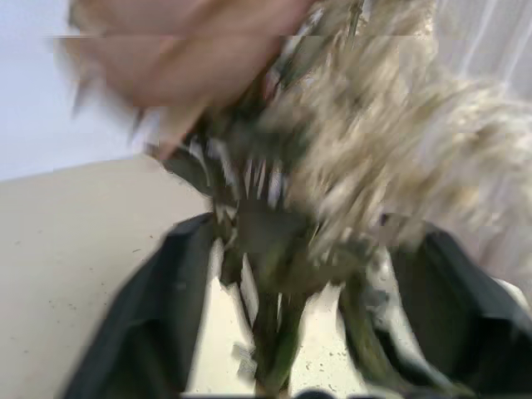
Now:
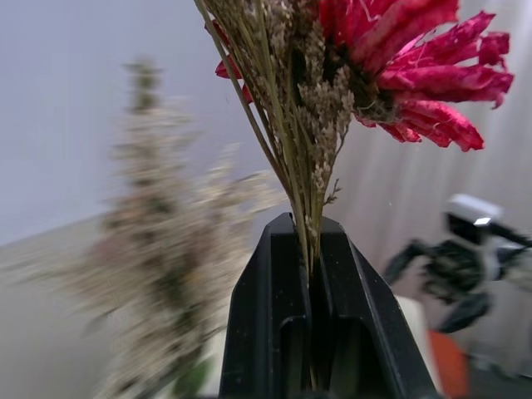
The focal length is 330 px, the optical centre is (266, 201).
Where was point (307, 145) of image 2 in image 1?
moved
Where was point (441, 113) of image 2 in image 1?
moved
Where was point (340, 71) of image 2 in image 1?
moved
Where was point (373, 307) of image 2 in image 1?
on the gripper
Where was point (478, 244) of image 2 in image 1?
out of view
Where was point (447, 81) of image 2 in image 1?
moved
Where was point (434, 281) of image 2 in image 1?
out of view
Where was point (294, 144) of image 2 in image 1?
moved
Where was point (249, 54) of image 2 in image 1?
moved
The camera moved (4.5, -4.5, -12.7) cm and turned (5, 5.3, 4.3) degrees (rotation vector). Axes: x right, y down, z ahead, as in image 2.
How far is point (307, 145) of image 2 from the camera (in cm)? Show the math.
Same point in image 1: it moved, so can't triangulate
Depth ≈ 7.5 cm
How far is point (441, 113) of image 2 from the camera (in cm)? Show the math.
Same point in image 1: it moved, so can't triangulate
Depth ≈ 8.7 cm
